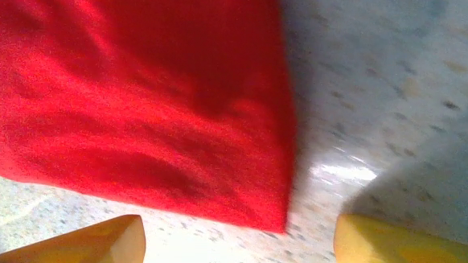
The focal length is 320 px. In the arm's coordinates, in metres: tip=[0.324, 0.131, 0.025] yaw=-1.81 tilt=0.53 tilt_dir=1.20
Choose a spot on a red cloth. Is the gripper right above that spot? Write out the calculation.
Red cloth: pixel (132, 76)
Going straight down, the gripper lands at: (243, 225)
Gap right in the picture ≈ -0.023 m
Gap up in the picture ≈ 0.047 m
Picture right, in the arm's axes = (cos(yaw), sin(yaw)) = (cos(-1.81), sin(-1.81)) = (-0.237, -0.972)
Picture up, in the arm's axes = (-sin(yaw), cos(yaw)) = (0.972, -0.237)
Move = gap right × picture right + gap up × picture up = -0.023 × (-0.237, -0.972) + 0.047 × (0.972, -0.237) = (0.051, 0.011) m
Target = tip + move = (0.324, 0.131) + (0.051, 0.011) = (0.375, 0.142) m
Length of the move = √(0.051² + 0.011²) = 0.052 m
Lined up (within 0.02 m)? 0.052 ≥ 0.02, so no
